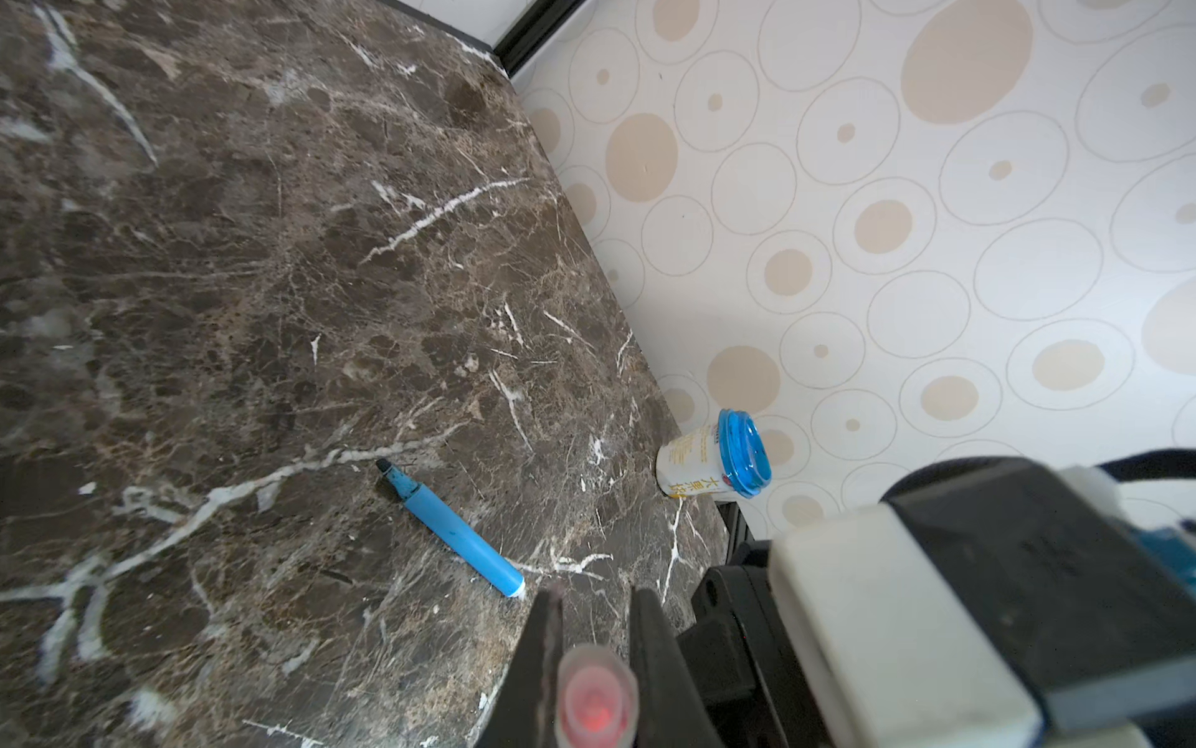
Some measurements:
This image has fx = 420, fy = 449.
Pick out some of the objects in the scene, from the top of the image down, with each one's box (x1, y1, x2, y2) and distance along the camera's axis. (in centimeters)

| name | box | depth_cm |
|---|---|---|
| white cup with blue lid | [656, 409, 772, 498] | 44.4 |
| blue marker | [376, 459, 525, 597] | 24.0 |

